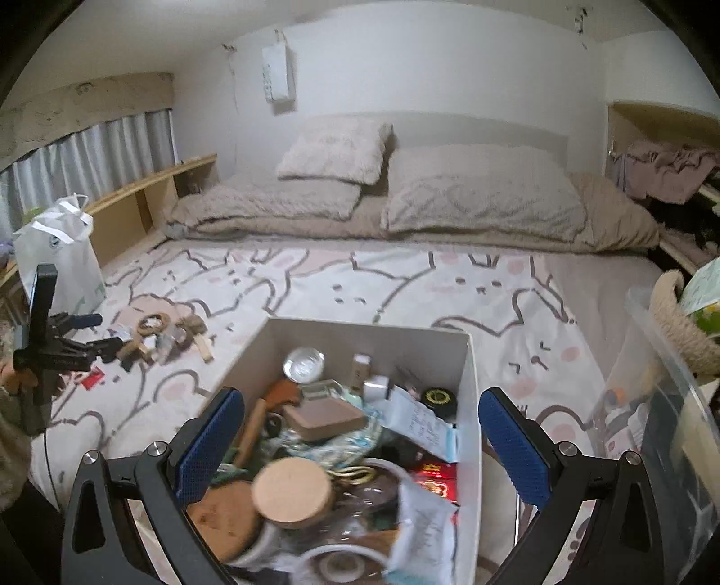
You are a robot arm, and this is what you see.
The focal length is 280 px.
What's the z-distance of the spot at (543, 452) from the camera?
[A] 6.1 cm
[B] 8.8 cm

[A] 6.1 cm

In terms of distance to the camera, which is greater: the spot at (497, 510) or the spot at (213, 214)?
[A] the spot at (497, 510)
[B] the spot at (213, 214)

[B] the spot at (213, 214)

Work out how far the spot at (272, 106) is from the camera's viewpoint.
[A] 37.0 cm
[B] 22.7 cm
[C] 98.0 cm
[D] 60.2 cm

[C] 98.0 cm

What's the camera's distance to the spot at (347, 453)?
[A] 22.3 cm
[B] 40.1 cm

[A] 22.3 cm

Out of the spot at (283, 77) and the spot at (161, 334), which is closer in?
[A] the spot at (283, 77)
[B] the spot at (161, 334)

[B] the spot at (161, 334)

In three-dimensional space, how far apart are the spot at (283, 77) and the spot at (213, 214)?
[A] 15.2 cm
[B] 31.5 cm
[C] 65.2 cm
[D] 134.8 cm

[C] 65.2 cm

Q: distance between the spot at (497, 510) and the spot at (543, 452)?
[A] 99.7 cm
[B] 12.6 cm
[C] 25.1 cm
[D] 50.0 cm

[C] 25.1 cm

